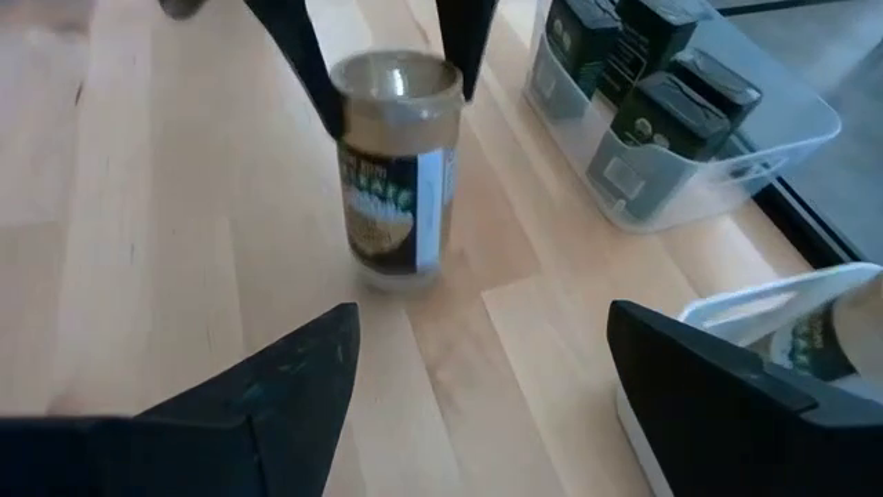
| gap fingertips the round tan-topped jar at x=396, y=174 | 106 mm |
